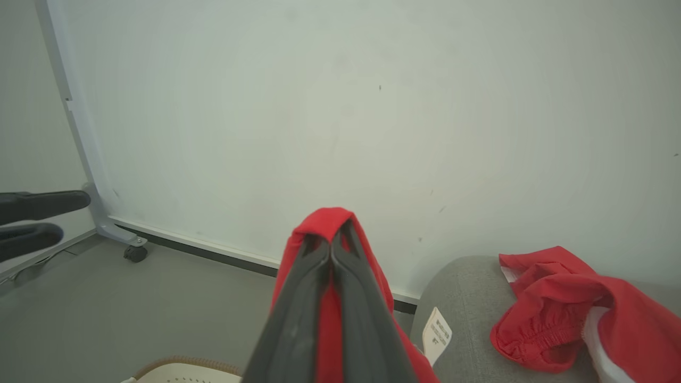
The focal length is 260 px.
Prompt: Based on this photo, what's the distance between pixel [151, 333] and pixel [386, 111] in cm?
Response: 78.0

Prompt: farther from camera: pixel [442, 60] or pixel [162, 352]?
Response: pixel [162, 352]

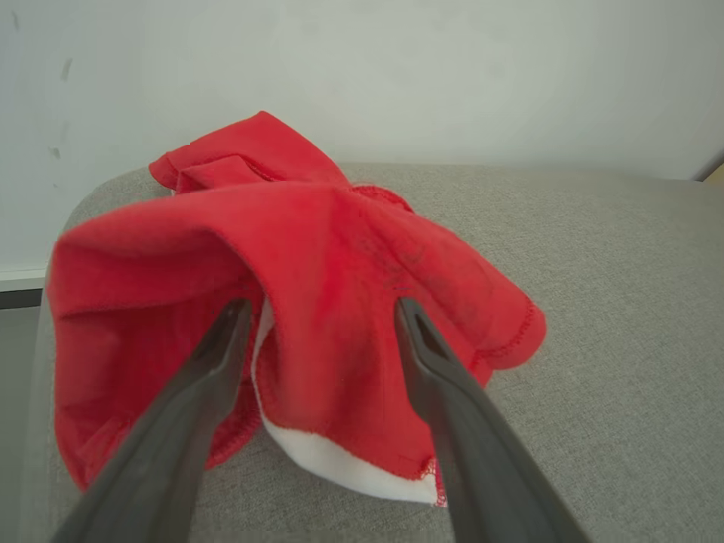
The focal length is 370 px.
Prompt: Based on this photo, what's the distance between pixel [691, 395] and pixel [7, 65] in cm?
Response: 55.4

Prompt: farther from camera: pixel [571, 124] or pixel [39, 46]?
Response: pixel [571, 124]

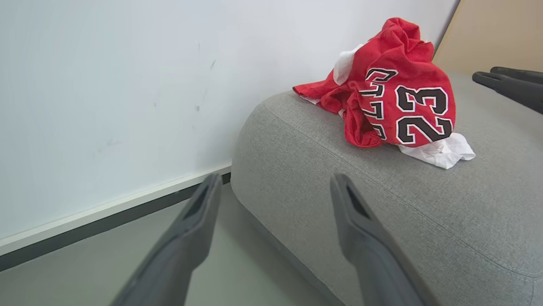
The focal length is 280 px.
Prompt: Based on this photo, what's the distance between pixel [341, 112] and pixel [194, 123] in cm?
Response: 32.1

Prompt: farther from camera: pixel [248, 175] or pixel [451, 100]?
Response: pixel [248, 175]

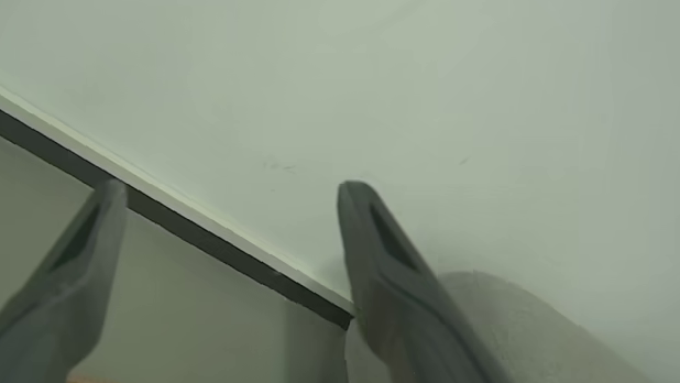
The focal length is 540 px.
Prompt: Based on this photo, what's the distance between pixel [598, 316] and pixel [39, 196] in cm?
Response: 96.8

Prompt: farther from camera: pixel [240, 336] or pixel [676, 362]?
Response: pixel [676, 362]

